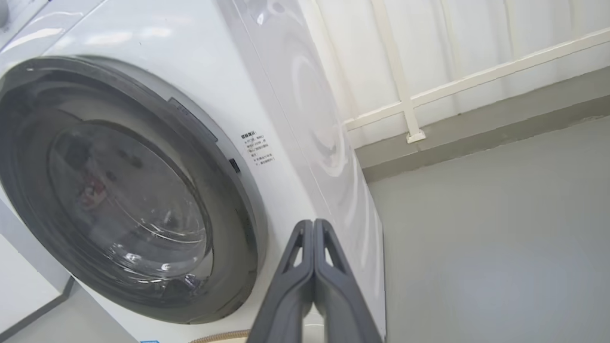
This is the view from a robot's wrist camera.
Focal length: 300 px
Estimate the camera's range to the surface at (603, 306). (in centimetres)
44.8 cm
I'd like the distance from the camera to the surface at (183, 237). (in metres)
0.541 m
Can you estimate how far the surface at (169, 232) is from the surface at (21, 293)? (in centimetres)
146.5 cm
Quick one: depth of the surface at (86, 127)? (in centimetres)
42.3 cm
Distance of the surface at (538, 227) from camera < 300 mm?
No
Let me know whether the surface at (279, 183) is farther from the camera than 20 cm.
Yes
